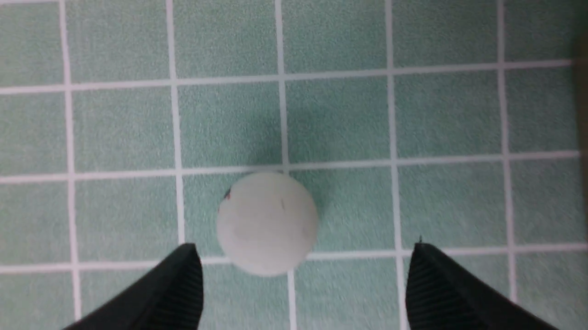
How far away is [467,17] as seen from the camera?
188 millimetres

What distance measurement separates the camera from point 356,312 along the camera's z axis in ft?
0.609

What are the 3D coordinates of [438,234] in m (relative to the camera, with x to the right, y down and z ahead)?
(0.064, 0.029, 0.186)

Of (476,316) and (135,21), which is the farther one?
(135,21)

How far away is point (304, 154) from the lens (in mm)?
188

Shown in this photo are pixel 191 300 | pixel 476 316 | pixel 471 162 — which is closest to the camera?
pixel 476 316

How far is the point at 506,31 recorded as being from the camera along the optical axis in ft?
0.620

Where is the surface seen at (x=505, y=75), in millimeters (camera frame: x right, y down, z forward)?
(94, -43, 188)

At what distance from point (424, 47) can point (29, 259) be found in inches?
8.04

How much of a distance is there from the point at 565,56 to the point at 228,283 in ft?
0.605

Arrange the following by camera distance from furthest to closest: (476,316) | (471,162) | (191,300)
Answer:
1. (471,162)
2. (191,300)
3. (476,316)

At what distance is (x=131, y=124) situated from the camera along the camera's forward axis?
19.1cm

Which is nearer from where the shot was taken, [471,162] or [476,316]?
[476,316]

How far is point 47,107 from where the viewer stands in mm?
192

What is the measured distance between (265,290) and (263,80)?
95mm

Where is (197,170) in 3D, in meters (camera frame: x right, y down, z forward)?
(-0.045, 0.000, 0.189)

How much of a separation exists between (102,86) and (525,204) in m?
0.198

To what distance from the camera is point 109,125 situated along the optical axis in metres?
0.191

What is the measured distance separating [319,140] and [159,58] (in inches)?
3.26

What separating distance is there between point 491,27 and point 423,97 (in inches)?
1.74

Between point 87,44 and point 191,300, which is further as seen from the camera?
point 87,44

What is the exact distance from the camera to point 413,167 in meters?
0.187

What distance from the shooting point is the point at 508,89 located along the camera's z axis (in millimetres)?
187
